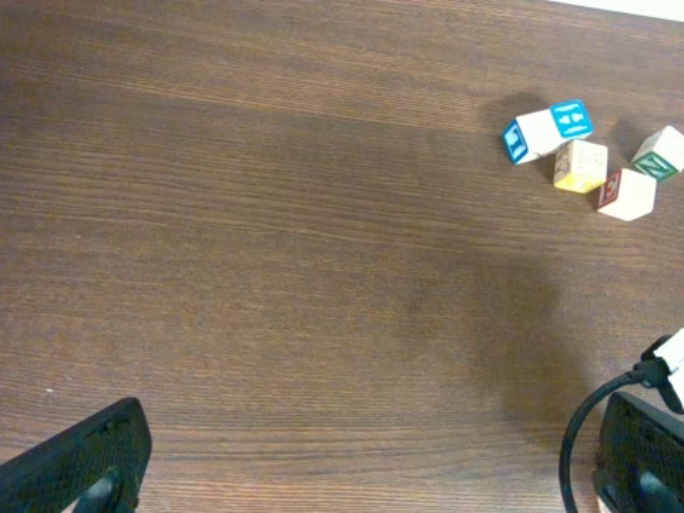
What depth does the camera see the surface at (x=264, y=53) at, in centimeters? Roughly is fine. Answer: 39
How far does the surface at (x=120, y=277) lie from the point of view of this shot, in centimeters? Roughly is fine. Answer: 35
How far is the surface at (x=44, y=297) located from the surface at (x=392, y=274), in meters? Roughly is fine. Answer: 0.25
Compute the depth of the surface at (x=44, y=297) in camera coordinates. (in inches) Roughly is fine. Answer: 13
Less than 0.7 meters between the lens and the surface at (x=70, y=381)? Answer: yes
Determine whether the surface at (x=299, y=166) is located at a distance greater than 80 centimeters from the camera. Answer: no
